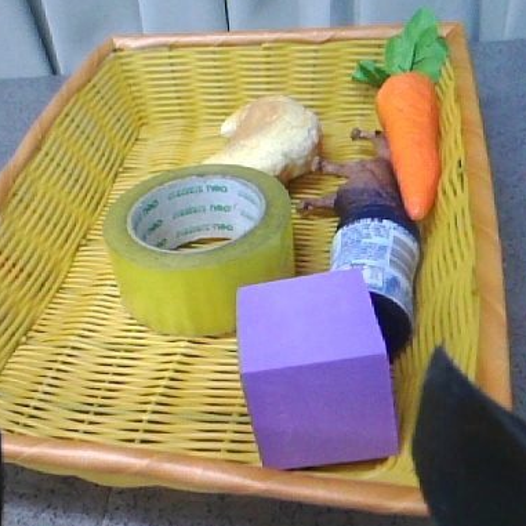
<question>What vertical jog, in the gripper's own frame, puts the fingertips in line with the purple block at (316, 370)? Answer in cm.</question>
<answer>Down: 7.2 centimetres.</answer>
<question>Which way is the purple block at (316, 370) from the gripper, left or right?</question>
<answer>Right.</answer>
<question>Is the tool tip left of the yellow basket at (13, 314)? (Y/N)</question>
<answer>N.</answer>
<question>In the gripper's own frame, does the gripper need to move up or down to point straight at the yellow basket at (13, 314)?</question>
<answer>Down.</answer>
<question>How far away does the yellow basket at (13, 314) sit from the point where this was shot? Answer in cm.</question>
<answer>Around 40.3 centimetres.</answer>
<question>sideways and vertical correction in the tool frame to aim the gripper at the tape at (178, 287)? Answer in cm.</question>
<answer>Left: 1.0 centimetres and down: 7.8 centimetres.</answer>
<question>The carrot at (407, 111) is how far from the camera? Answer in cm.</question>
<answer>Around 43.3 centimetres.</answer>
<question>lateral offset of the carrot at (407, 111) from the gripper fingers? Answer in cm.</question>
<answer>Right: 13.4 centimetres.</answer>
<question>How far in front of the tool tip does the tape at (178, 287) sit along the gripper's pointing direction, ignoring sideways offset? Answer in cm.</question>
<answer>Around 23.3 centimetres.</answer>
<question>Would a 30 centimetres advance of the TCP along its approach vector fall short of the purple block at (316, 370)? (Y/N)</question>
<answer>N.</answer>
